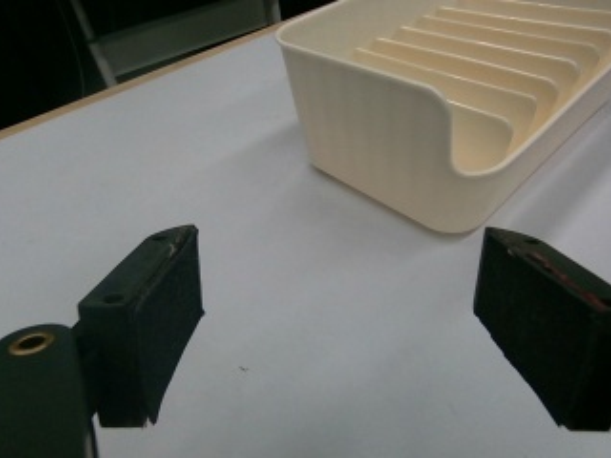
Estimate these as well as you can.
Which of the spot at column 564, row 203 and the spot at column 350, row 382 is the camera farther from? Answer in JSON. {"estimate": "spot at column 564, row 203"}
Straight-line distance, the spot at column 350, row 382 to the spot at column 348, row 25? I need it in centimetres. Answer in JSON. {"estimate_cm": 22.3}
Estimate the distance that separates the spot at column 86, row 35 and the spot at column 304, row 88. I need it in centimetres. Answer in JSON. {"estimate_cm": 158.0}
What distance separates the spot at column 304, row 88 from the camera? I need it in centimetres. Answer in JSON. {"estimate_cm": 23.6}
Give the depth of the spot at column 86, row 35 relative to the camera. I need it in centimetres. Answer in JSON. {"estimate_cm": 146.4}
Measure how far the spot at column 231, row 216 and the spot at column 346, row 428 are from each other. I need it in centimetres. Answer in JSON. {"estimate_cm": 15.0}
